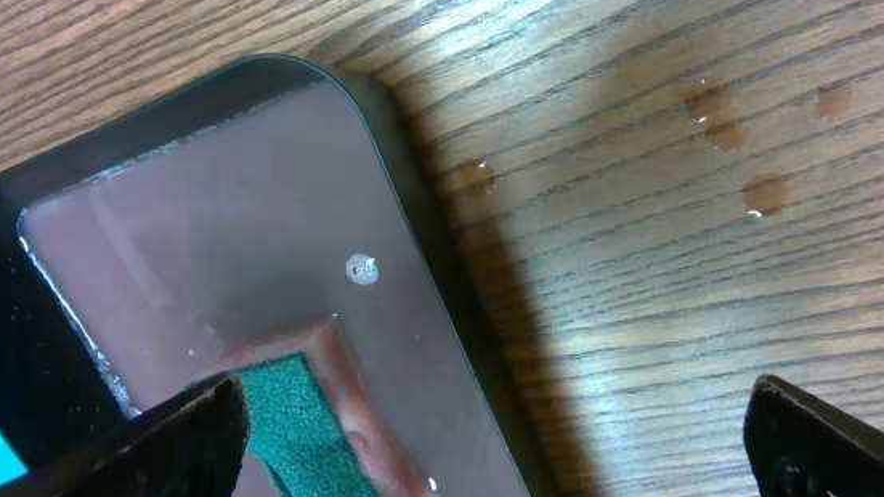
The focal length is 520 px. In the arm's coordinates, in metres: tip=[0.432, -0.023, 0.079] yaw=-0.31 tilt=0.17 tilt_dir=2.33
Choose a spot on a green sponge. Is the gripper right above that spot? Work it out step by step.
Green sponge: pixel (297, 436)
Spot straight below the gripper: (532, 230)
Error right in the image ≈ -0.084 m
Error up in the image ≈ -0.084 m
Image right, in the arm's axes = (cos(yaw), sin(yaw)) = (cos(-0.31), sin(-0.31)) = (0.952, -0.305)
Image up, in the arm's axes = (-sin(yaw), cos(yaw)) = (0.305, 0.952)
Move = error right * image right + error up * image up = -0.084 * (0.952, -0.305) + (-0.084) * (0.305, 0.952) = (-0.106, -0.054) m
Goal = tip + move = (0.432, -0.023) + (-0.106, -0.054) = (0.326, -0.077) m
Length of the move = sqrt((-0.106)^2 + (-0.054)^2) = 0.119 m
Lined up (within 0.02 m)? 0.119 >= 0.02, so no
